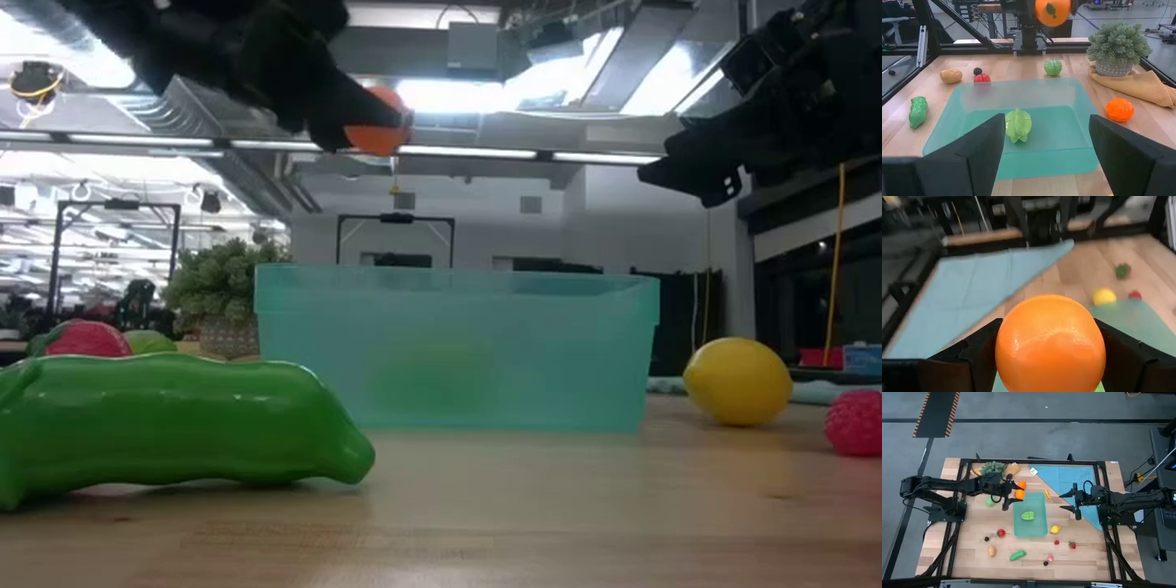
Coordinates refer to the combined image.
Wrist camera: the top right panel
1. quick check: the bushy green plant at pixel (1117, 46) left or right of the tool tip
right
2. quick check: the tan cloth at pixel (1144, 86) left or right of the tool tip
right
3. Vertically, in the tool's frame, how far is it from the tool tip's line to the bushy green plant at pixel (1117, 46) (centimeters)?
up: 2.1 cm
